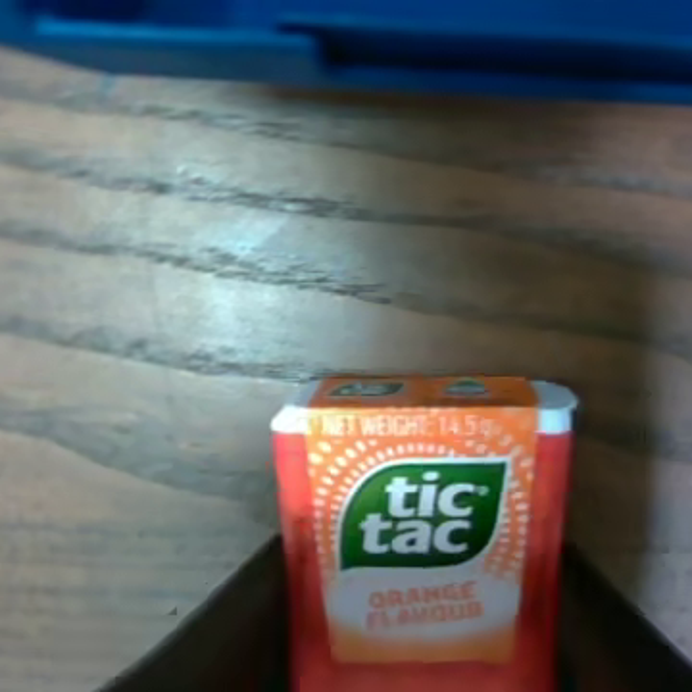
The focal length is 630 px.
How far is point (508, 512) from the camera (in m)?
0.075
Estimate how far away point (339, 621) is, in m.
0.078
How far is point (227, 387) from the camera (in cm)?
9.4
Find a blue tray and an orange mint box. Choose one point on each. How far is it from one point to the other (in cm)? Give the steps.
Blue tray: pixel (289, 47), depth: about 5.7 cm
Orange mint box: pixel (420, 458), depth: about 7.4 cm
Gap in the image plane: about 4.3 cm
Depth gap = 7.4 - 5.7 = 1.7 cm
Total distance = sqrt(gap in the image plane^2 + depth gap^2) = sqrt(4.3^2 + 1.7^2) = 4.6 cm
